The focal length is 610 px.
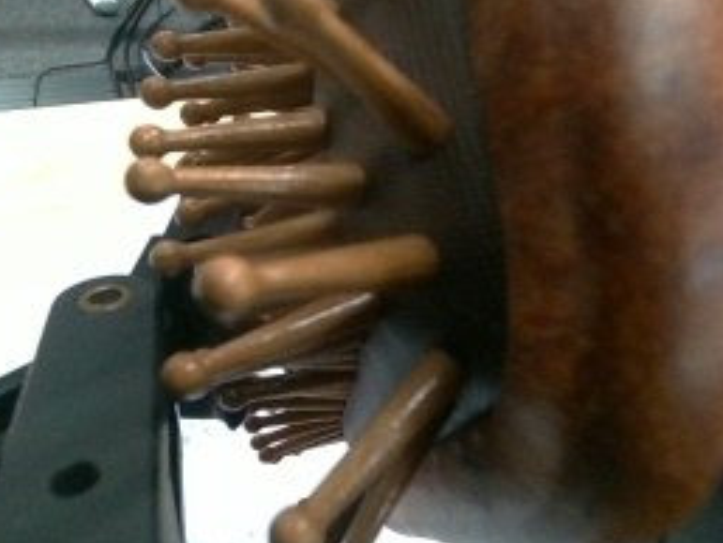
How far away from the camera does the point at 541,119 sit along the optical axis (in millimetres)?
50

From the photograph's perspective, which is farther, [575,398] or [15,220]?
[15,220]

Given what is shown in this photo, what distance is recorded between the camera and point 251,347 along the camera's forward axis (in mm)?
73

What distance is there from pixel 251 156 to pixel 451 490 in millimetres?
54

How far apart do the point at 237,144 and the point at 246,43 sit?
0.055ft

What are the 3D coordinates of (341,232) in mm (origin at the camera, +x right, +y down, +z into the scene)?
(-3, -5, 83)

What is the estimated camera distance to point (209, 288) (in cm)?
6.3

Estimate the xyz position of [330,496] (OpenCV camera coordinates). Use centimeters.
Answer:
(-0.3, 2.3, 6.3)

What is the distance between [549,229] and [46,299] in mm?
300

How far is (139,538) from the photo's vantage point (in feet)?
0.167

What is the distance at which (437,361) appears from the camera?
0.226 ft

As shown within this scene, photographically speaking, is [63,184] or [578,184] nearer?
[578,184]

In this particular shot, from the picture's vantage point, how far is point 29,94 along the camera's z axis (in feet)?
4.114

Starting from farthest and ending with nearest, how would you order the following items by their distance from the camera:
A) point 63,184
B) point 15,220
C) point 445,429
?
point 63,184, point 15,220, point 445,429

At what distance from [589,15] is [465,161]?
0.061 ft

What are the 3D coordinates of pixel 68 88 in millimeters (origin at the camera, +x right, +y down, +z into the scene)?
(-656, -410, 1325)

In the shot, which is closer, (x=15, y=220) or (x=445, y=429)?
(x=445, y=429)

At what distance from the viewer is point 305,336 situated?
0.240ft

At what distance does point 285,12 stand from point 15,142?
0.367 meters

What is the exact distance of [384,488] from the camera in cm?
6.7

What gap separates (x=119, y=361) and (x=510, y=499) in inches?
1.83

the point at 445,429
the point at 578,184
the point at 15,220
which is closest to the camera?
the point at 578,184

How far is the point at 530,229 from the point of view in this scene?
0.172 feet
